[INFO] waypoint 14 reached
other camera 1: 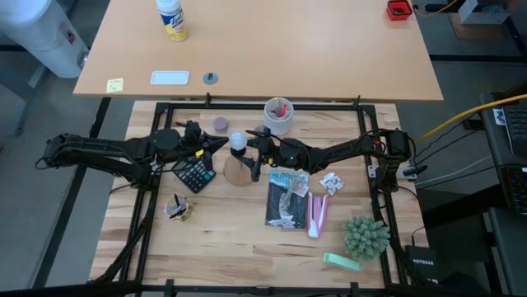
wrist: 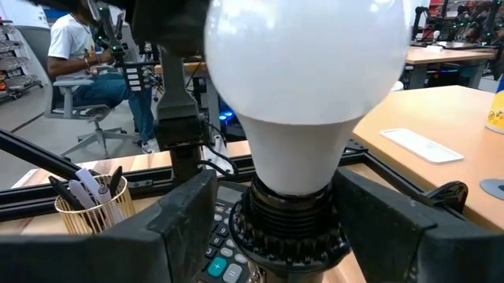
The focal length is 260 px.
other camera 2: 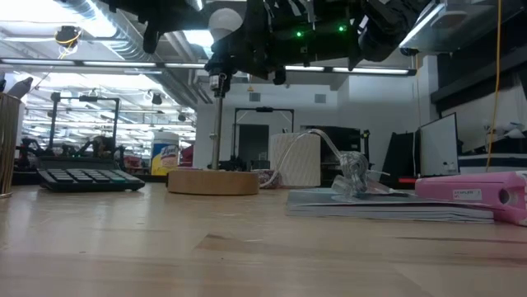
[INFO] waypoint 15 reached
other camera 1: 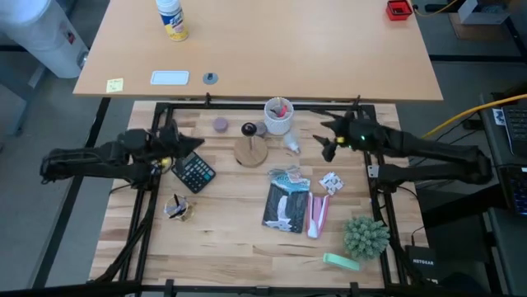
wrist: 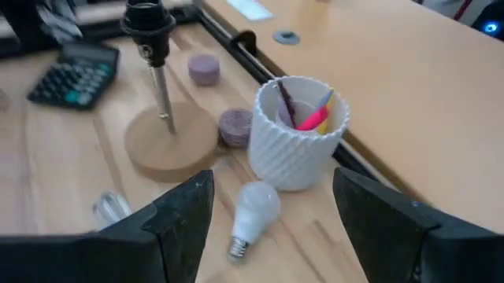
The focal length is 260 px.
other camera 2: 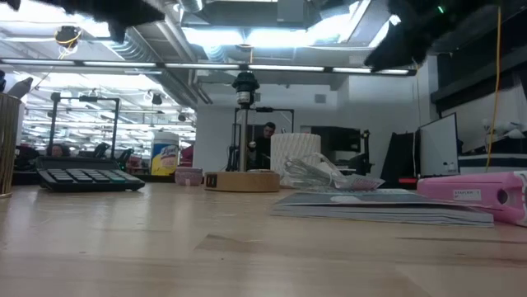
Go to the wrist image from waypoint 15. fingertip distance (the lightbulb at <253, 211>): 21.1 centimeters.
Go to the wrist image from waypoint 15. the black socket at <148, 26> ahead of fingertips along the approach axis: 17.0 centimeters.
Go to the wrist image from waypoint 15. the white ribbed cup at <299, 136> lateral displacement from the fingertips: Right: 4.4 centimeters.
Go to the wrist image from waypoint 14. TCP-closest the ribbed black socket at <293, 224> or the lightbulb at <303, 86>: The ribbed black socket.
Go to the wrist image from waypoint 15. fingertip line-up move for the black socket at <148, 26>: Left: 10.9 centimeters; up: 7.2 centimeters.
